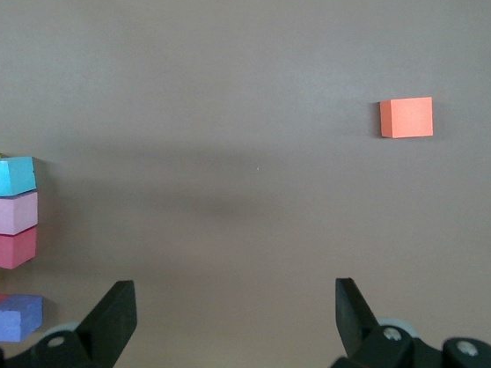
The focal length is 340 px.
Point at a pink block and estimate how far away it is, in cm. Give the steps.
Position in the image: (5, 216)
Opposite edges: (8, 197), (10, 234)
Size in the image = sqrt((10 - 8)**2 + (234 - 197)**2) = 37 px
Real size ~ 6.5 cm
Distance from the camera = focal length * real size / size in the image = 340 * 6.5 / 37 = 59.7 cm
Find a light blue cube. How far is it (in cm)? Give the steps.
Position in the image: (5, 176)
Opposite edges: (3, 159), (8, 195)
Size in the image = sqrt((8 - 3)**2 + (195 - 159)**2) = 36 px
Real size ~ 6.3 cm
Distance from the camera = focal length * real size / size in the image = 340 * 6.3 / 36 = 59.5 cm
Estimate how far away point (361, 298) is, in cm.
12.5
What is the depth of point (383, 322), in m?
0.617
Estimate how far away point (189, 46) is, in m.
0.586
